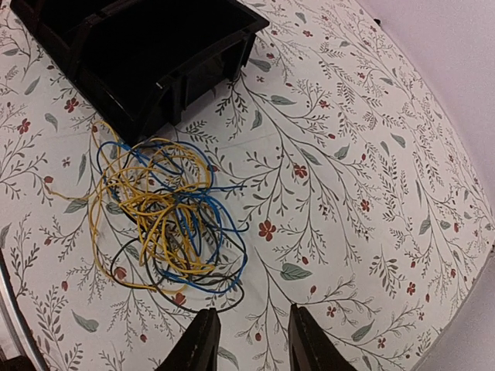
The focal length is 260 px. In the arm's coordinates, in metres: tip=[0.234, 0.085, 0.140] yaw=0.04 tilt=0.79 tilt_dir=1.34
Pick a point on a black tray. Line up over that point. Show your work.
Black tray: pixel (141, 58)
Going straight down, the gripper lands at: (211, 289)
Offset right in the picture: about -0.091 m
Offset up in the picture: about 0.248 m
Picture right, in the arm's axes = (cos(yaw), sin(yaw)) = (cos(0.04), sin(0.04)) = (0.999, 0.040)
Picture up, in the arm's axes = (-sin(yaw), cos(yaw)) = (-0.040, 0.999)
Move = offset right * picture right + offset up * picture up = -0.091 * (0.999, 0.040) + 0.248 * (-0.040, 0.999) = (-0.101, 0.244) m
Goal = tip + move = (0.234, 0.085) + (-0.101, 0.244) = (0.133, 0.329) m
Distance to move = sqrt((-0.101)^2 + 0.244^2) = 0.264 m
Lined up already (within 0.02 m)? 0.264 >= 0.02, so no
